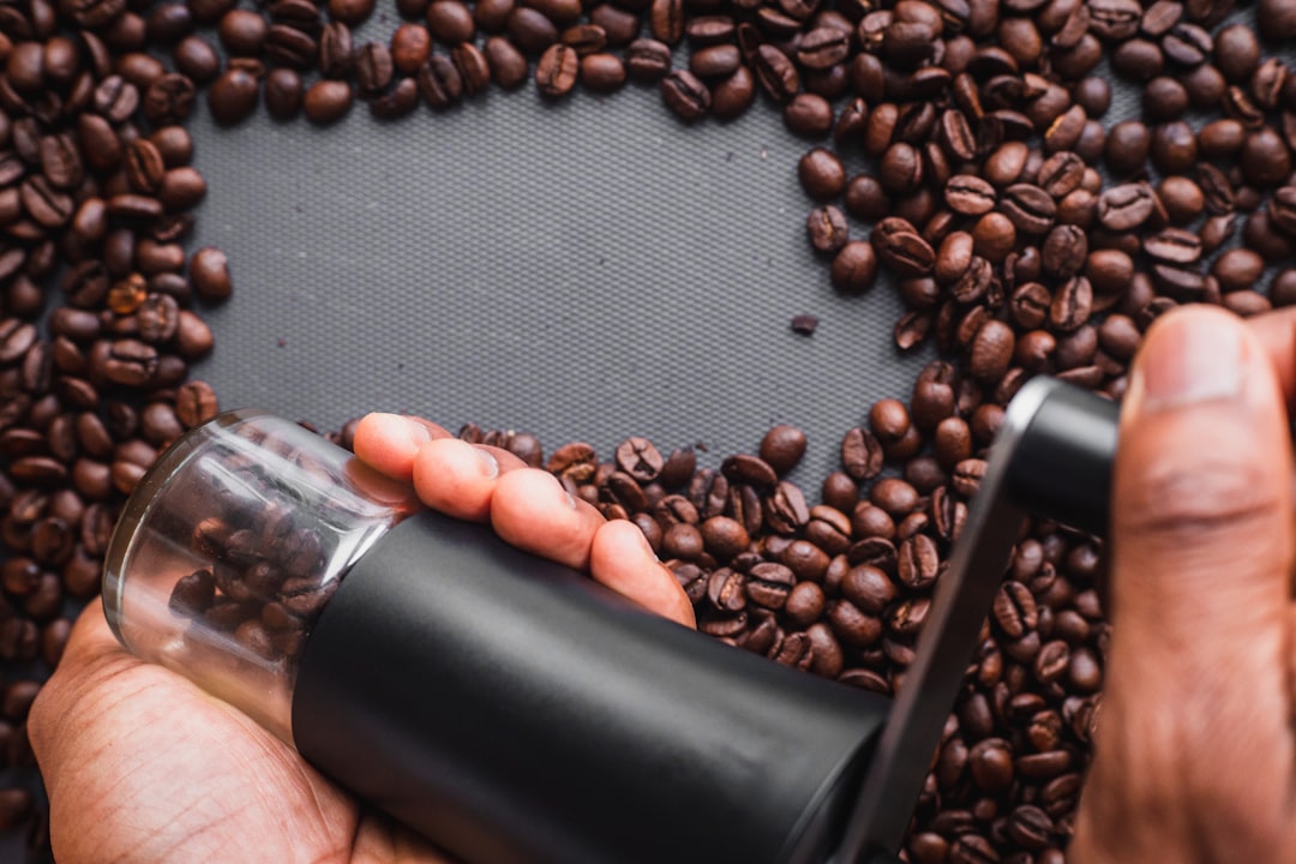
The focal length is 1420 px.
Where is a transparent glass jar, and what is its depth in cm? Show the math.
Position in the image: (241, 553)
Opposite edges: (166, 665), (322, 439)
Apparent span = sqrt((322 - 166)^2 + (665 - 439)^2) = 275 px
Physical span: about 4.8 cm
Distance from the camera = focal length * physical span / apparent span = 1420 * 4.8 / 275 = 24.8 cm
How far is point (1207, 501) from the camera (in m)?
0.174
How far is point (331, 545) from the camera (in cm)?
23.6
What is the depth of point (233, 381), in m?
0.359
